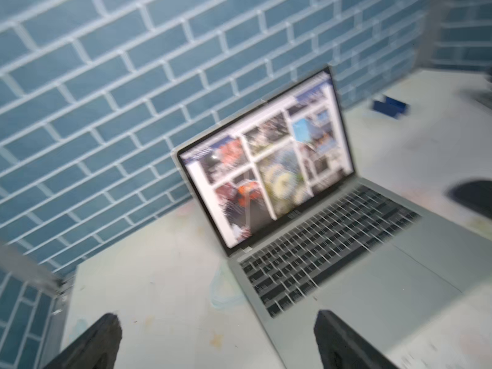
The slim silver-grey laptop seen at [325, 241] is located 0.310 m from the end effector's fingertips.
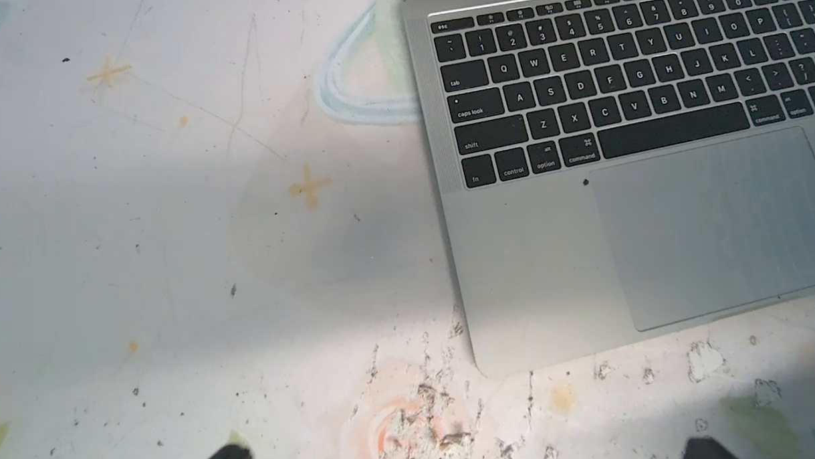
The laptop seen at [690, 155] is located 0.224 m from the end effector's fingertips.
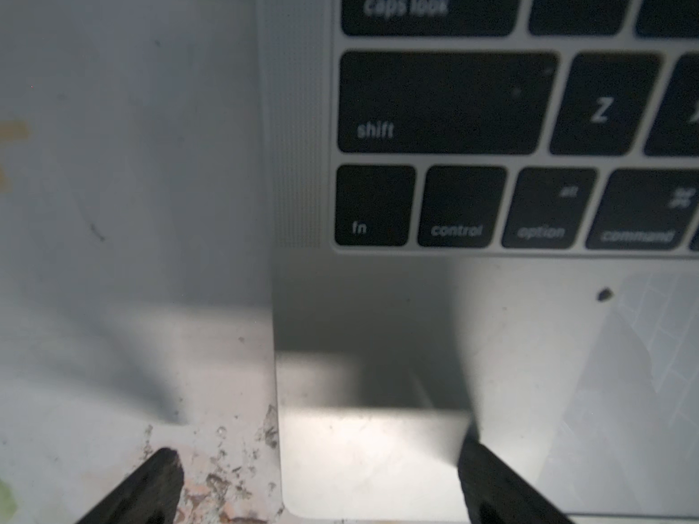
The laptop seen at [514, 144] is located 0.092 m from the end effector's fingertips.
